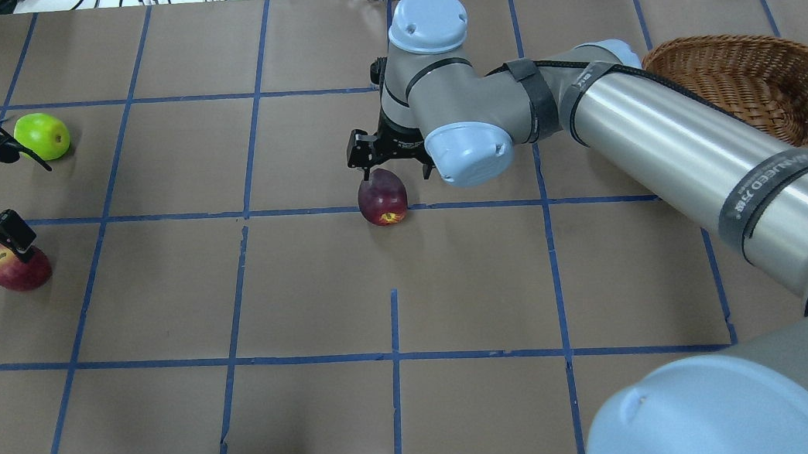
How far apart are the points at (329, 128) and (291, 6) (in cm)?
30.9
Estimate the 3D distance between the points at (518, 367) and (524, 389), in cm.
3.0
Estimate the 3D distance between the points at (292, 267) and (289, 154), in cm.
20.8
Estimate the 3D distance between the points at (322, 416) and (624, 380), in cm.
42.5
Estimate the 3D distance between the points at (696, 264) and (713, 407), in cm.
71.5
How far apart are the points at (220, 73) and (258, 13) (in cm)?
15.6
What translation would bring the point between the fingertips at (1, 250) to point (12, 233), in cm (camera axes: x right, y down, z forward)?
6.9, -2.7, -7.8
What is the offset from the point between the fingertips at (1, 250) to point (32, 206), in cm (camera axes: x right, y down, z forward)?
-3.7, -6.6, 12.8
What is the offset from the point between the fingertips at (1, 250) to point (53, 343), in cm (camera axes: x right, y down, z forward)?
5.7, 14.4, 2.9
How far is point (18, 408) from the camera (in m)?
0.779
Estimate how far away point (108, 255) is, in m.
0.874
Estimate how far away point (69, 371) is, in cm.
80.3
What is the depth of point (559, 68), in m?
0.519
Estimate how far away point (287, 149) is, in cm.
94.2
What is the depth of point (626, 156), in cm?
43.7
